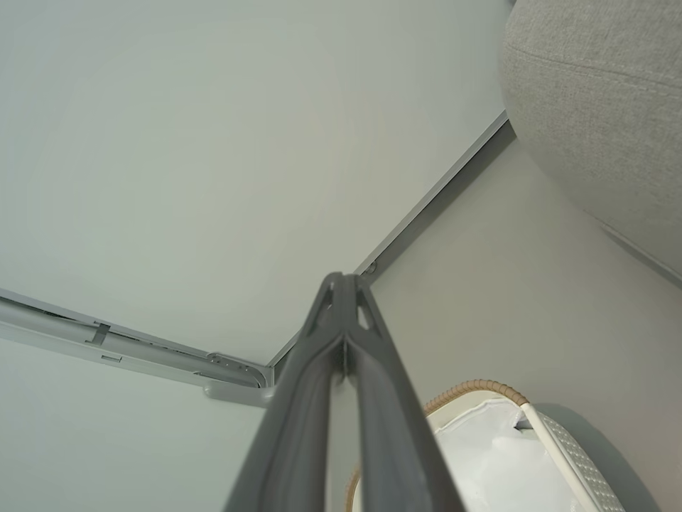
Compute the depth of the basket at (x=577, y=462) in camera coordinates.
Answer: Estimated at 28.3 cm.
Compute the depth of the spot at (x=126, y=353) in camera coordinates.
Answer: Estimated at 72.2 cm.
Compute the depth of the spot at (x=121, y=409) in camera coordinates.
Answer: Estimated at 62.1 cm.
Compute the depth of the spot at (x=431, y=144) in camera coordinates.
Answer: Estimated at 63.4 cm.
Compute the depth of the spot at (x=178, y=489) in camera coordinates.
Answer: Estimated at 59.1 cm.
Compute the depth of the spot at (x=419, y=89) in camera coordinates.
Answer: Estimated at 57.4 cm.
